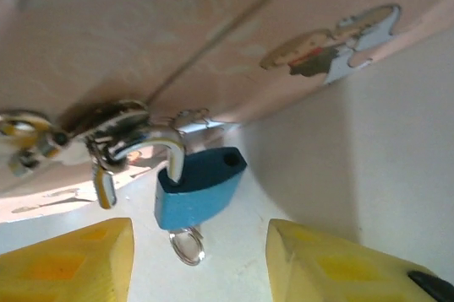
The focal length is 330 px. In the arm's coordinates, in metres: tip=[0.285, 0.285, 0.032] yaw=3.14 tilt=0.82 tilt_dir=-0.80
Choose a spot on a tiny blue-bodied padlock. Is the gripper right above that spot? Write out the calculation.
Tiny blue-bodied padlock: pixel (186, 202)
Where the gripper would land: (237, 221)
Error right in the picture ≈ -0.001 m
Error up in the picture ≈ 0.009 m
Picture right, in the arm's axes = (cos(yaw), sin(yaw)) = (cos(3.14), sin(3.14)) = (-1.000, 0.002)
Picture up, in the arm's axes = (-sin(yaw), cos(yaw)) = (-0.002, -1.000)
Move = error right · picture right + error up · picture up = -0.001 · (-1.000, 0.002) + 0.009 · (-0.002, -1.000) = (0.001, -0.009) m
New position = tip + move = (0.285, 0.285) + (0.001, -0.009) = (0.286, 0.276) m
Length of the move = √(0.001² + (-0.009)²) = 0.009 m
Lined up (within 0.02 m)? 0.009 < 0.02, so yes
